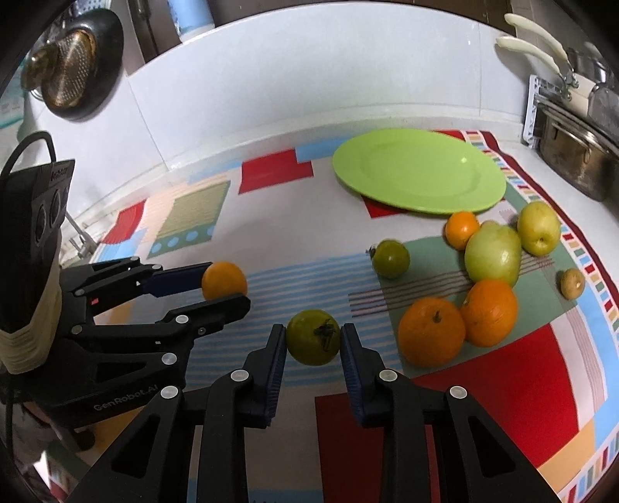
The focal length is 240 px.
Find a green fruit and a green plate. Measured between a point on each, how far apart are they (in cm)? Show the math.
Green fruit: at (313, 343), depth ≈ 11.0 cm
Green plate: at (420, 170), depth ≈ 25.7 cm
Gap across the image ≈ 20.4 cm
Depth gap = 25.7 - 11.0 = 14.7 cm
Straight-line distance = sqrt(gap across the image^2 + depth gap^2) = sqrt(20.4^2 + 14.7^2) = 25.1 cm
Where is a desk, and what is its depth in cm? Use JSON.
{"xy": [302, 217], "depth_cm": 24.2}
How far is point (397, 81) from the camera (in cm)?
27.5
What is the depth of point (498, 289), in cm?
10.8
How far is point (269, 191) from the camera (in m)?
0.291
